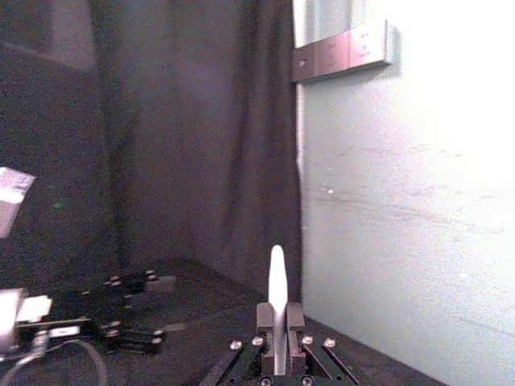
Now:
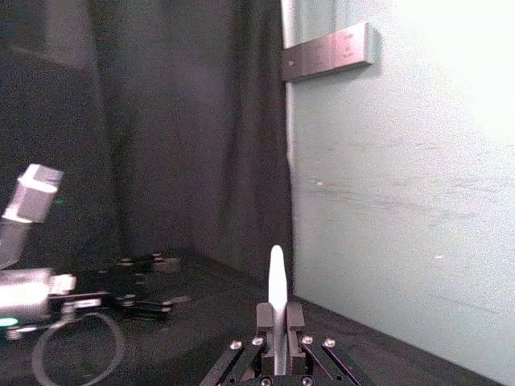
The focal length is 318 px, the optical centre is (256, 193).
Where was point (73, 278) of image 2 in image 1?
[50, 301]
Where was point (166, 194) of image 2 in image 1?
[167, 200]
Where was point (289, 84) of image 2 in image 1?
[299, 85]
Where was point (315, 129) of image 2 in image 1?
[326, 134]
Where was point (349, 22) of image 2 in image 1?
[366, 20]
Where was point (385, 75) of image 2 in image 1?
[406, 76]
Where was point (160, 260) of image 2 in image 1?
[153, 278]
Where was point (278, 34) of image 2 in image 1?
[288, 33]
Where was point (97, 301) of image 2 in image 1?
[76, 330]
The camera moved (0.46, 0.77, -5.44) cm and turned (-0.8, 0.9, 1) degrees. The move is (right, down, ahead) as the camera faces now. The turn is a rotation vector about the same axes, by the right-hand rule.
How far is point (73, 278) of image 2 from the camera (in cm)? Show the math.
Match in image 1: (50, 301)
Lens distortion: small
Corrected for the turn = (50, 301) rotated by (0.8, -0.9, -1) degrees = (46, 301)
Shift in x = 46 - 73 = -27 px
Pixels from centre = 46 - 256 = -210 px
Depth = (focal length * move right - pixels from centre * move ahead) / shift = (318 * 0.46 - (-210) * (-5.44)) / (-27) = (146.28 - 1142.4) / (-27) = -996.12 / (-27) = 36.9 cm
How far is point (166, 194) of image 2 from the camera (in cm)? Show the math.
Match in image 1: (167, 200)
Lens distortion: small
Corrected for the turn = (167, 200) rotated by (0.8, -0.9, -1) degrees = (162, 197)
Shift in x = 162 - 166 = -4 px, too small to triangulate
Depth: about 85.5 cm
